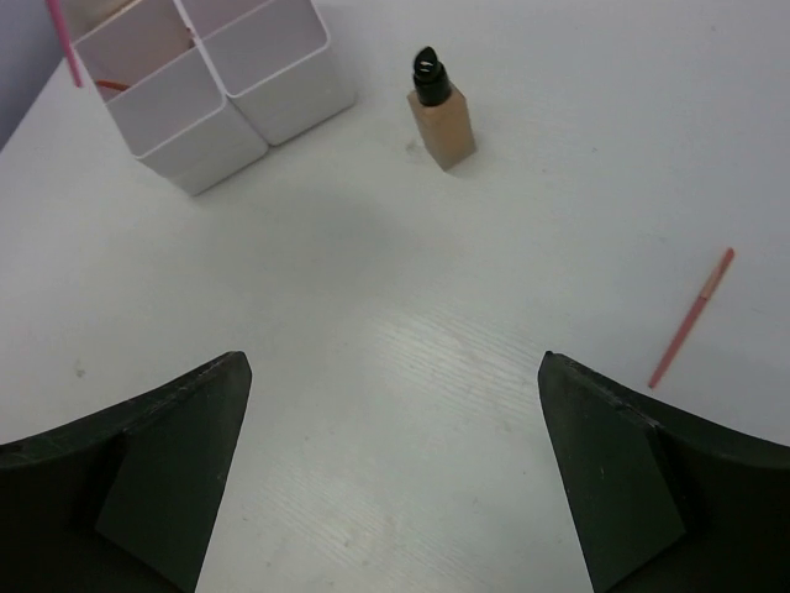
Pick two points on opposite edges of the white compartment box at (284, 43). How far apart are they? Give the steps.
Real size ≈ 9.6 cm
Edges: (220, 77), (324, 23)
Size in the image = sqrt((324 - 220)^2 + (77 - 23)^2) = 117 px
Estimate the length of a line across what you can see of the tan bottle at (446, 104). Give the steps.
Real size ≈ 3.5 cm
Edges: (415, 116), (464, 98)
Size in the image = sqrt((464 - 415)^2 + (116 - 98)^2) = 52 px
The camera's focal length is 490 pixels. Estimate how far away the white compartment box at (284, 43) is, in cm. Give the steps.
Depth = focal length * real size / size in the image = 490 * 9.6 / 117 = 40.2 cm
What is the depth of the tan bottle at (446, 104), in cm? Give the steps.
Depth = focal length * real size / size in the image = 490 * 3.5 / 52 = 33.0 cm
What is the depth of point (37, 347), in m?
0.455
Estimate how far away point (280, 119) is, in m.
0.416
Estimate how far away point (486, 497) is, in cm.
31.1
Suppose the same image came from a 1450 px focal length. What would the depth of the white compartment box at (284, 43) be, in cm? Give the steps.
Depth = focal length * real size / size in the image = 1450 * 9.6 / 117 = 119.0 cm
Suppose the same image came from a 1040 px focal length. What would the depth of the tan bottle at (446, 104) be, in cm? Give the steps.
Depth = focal length * real size / size in the image = 1040 * 3.5 / 52 = 70.0 cm
